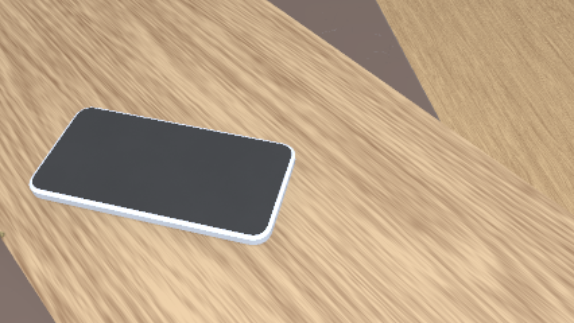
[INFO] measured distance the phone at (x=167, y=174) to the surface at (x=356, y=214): 0.109 metres
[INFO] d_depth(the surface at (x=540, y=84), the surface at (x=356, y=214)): 1.118 metres
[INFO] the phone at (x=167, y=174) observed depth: 0.331 metres
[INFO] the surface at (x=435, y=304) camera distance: 0.286 metres
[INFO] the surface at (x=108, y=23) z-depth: 0.431 metres
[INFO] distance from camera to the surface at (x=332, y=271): 0.299 metres
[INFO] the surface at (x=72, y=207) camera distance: 0.328 metres
